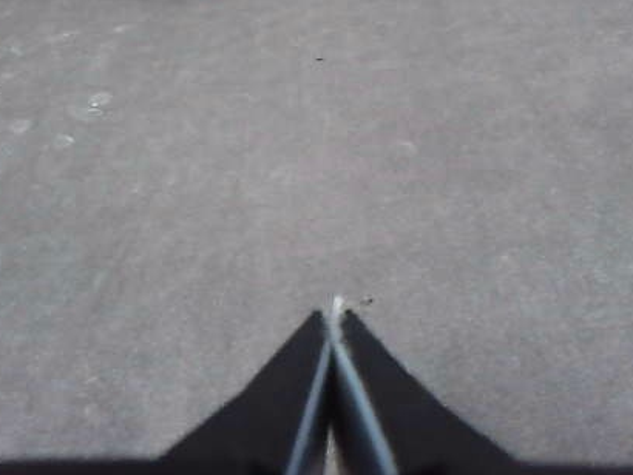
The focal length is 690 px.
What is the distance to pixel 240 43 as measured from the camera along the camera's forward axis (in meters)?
0.513

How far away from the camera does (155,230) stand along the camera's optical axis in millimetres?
344

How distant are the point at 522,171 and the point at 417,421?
0.964ft

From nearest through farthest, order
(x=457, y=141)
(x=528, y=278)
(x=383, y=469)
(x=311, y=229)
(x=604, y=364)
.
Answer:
(x=383, y=469), (x=604, y=364), (x=528, y=278), (x=311, y=229), (x=457, y=141)

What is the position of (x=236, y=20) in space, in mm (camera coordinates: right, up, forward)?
(-64, 174, 550)

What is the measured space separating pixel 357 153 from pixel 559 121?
0.394 ft

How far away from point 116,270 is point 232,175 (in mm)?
86

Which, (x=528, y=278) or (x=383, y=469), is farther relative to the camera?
(x=528, y=278)

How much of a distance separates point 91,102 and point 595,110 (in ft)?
1.031

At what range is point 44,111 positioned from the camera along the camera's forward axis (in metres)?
0.447

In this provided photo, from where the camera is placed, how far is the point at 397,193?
354mm

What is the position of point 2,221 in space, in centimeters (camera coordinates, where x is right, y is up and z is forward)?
(-15.8, 0.9, 35.7)

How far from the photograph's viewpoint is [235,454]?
0.081 meters

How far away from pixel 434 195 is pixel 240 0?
1.052ft

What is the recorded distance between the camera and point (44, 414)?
26.4 cm

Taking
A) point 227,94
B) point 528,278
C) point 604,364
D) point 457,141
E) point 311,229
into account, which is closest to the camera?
point 604,364

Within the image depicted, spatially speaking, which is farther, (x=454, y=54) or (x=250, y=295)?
(x=454, y=54)

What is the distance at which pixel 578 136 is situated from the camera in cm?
38.3

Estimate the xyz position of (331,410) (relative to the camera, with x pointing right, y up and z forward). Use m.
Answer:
(0.002, -0.029, 0.119)

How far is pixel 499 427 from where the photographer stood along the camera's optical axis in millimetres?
245

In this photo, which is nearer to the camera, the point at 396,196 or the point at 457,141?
the point at 396,196

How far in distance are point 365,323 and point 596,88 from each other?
0.241m

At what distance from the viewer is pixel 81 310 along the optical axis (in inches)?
11.98
